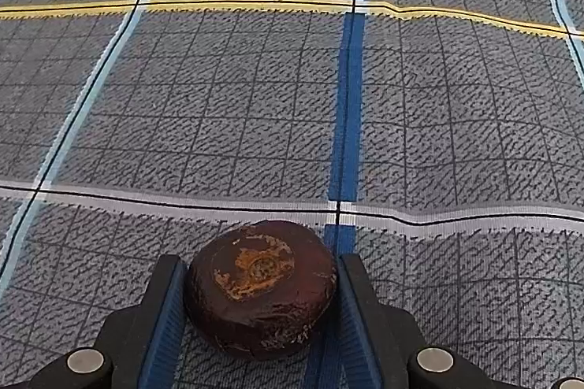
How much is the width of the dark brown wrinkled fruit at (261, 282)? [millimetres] 33 millimeters.
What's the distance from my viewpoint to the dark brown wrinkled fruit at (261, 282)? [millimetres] 110 millimeters.
